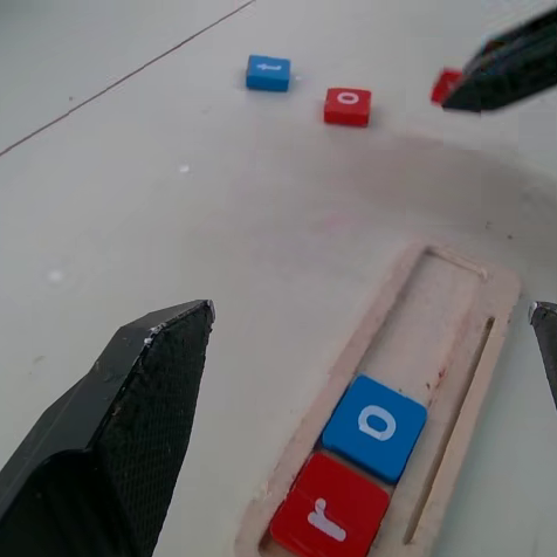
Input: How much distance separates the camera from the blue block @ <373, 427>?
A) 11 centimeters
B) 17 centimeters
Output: B
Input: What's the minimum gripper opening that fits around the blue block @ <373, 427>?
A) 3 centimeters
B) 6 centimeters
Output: A
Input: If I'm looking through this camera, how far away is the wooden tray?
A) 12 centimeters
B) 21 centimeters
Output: B
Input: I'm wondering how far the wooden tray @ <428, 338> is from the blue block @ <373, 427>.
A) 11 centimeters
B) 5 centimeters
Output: B
